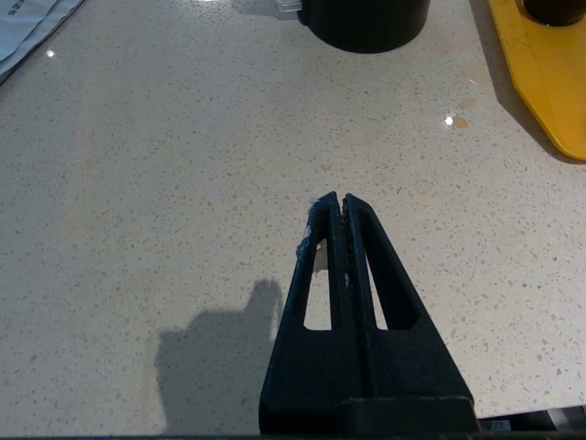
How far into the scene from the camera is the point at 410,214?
0.328 meters

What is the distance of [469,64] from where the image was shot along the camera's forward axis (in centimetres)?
39.5

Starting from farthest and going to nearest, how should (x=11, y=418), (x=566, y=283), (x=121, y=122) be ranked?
(x=121, y=122)
(x=566, y=283)
(x=11, y=418)

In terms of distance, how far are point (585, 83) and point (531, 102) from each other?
8.9 cm

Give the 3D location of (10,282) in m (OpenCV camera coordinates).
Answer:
(-0.225, 0.050, 0.316)

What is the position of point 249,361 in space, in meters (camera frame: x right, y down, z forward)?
(-0.031, 0.103, 0.285)

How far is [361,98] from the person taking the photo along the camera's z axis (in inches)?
15.02

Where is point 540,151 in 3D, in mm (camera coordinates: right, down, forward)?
(225, -62, 350)

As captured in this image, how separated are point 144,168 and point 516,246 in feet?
1.065

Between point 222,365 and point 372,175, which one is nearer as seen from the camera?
point 222,365

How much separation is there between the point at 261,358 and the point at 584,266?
26.4cm

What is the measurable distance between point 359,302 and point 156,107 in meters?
0.350

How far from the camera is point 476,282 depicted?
0.303m

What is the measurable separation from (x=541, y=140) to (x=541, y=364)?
200 millimetres

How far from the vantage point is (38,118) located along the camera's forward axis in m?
0.382

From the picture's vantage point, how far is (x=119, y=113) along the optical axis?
1.251ft

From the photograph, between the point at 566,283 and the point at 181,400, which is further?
the point at 566,283

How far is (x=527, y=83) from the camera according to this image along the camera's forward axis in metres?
0.349

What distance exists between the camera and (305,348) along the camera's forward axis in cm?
8.1

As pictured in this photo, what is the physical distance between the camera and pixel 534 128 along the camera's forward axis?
0.360 m

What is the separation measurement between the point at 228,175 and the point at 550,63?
13.44 inches

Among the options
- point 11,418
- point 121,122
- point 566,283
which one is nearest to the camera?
point 11,418
